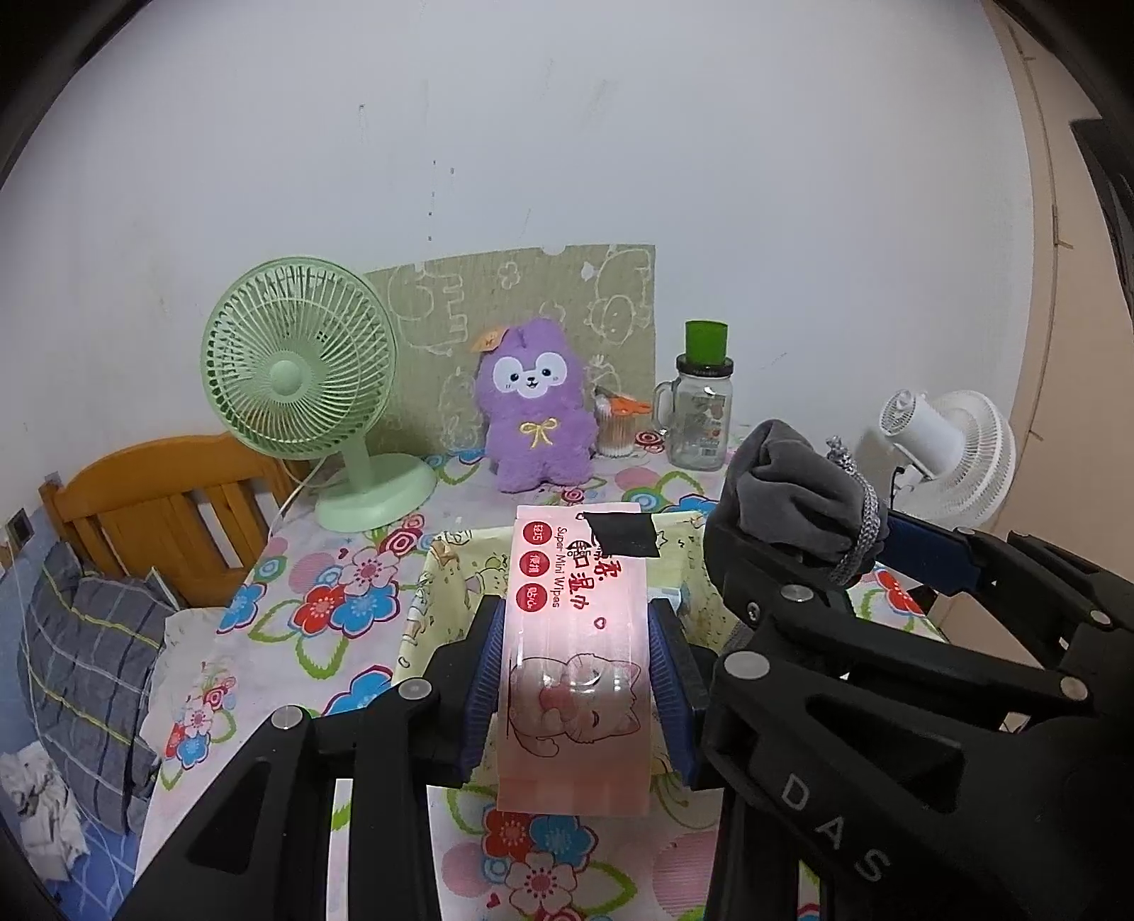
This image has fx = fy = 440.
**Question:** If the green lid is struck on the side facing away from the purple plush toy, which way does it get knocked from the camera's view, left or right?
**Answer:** left

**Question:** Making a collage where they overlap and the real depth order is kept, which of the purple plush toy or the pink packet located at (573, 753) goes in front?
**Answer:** the pink packet

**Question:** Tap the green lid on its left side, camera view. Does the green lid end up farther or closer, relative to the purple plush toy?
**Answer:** farther

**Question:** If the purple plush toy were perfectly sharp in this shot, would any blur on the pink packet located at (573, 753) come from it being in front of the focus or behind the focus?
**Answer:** in front of the focus

